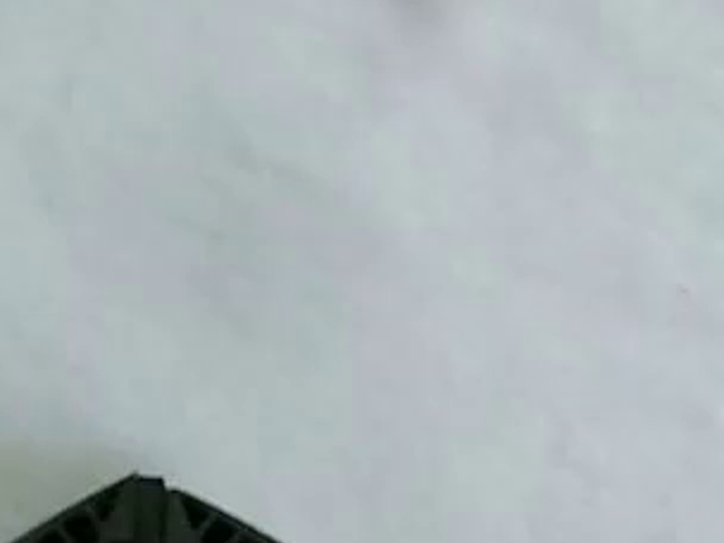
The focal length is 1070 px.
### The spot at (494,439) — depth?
131 millimeters.

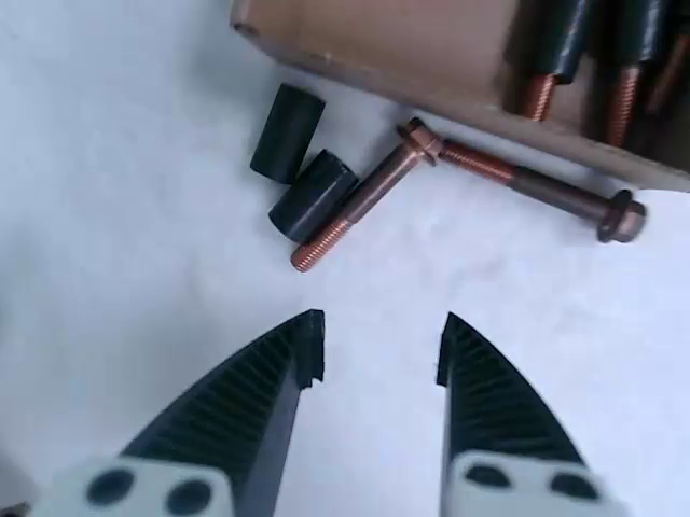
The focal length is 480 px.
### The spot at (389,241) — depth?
197 millimeters.

